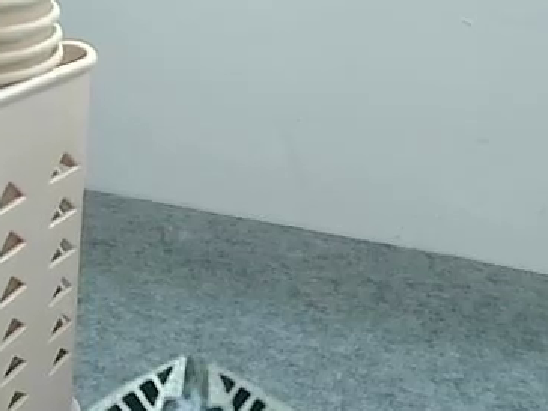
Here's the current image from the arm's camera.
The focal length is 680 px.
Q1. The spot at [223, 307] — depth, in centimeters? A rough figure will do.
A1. Roughly 38 centimeters.

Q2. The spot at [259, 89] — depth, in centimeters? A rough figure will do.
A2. Roughly 45 centimeters.

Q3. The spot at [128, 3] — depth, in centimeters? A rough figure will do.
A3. Roughly 43 centimeters.

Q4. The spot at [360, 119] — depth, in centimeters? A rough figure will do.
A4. Roughly 45 centimeters.

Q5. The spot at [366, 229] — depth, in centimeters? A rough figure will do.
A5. Roughly 48 centimeters.

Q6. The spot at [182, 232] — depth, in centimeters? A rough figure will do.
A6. Roughly 45 centimeters.

